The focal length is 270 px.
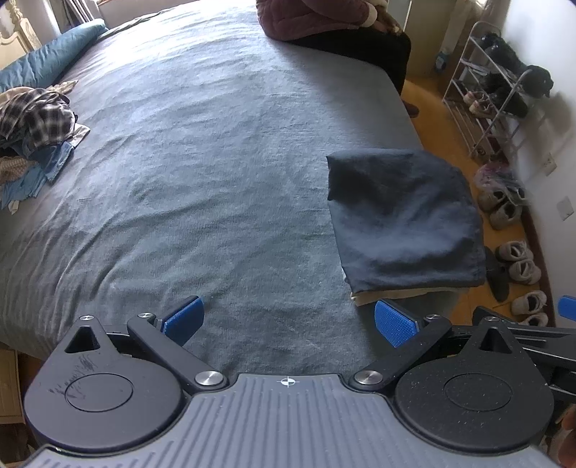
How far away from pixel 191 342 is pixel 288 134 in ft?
1.446

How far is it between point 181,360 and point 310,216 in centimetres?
40.1

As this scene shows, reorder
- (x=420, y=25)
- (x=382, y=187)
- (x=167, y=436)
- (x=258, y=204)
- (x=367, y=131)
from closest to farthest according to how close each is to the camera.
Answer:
(x=167, y=436) → (x=382, y=187) → (x=258, y=204) → (x=367, y=131) → (x=420, y=25)

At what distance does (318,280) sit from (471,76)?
1.543 metres

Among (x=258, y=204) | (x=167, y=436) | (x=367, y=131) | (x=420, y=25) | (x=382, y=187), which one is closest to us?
(x=167, y=436)

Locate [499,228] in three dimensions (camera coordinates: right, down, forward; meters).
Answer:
(0.972, -0.027, 0.966)

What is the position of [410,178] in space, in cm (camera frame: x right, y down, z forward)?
(19.1, -8.9, 39.2)

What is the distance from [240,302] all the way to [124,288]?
0.228 metres

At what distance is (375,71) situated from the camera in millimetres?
663

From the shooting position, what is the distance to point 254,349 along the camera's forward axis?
1.231 feet

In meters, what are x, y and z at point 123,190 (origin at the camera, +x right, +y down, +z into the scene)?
(-0.370, -0.097, 0.505)

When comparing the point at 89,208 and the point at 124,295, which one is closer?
the point at 124,295

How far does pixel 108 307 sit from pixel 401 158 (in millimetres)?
582

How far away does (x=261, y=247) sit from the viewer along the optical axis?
1.437ft

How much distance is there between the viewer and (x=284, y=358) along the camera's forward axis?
369 millimetres

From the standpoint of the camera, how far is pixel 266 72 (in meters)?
0.633

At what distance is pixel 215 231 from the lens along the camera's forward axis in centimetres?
45.4

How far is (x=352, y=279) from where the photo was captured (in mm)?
337

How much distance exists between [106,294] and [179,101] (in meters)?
0.509

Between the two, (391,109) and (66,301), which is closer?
(66,301)

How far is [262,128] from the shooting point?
54.6cm

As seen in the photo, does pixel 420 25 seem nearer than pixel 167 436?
No

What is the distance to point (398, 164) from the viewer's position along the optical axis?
0.396 metres
